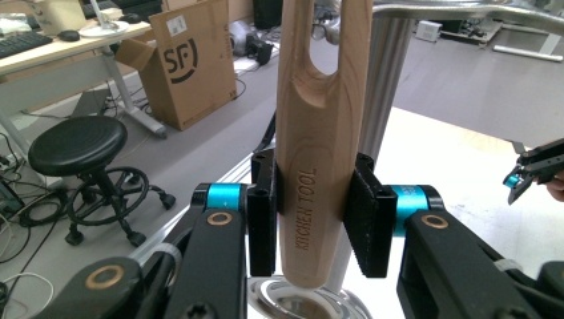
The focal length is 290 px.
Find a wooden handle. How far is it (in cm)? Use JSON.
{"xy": [319, 105], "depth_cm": 7.7}
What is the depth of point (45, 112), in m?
2.018
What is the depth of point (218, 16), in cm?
167.1
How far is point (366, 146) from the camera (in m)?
0.150
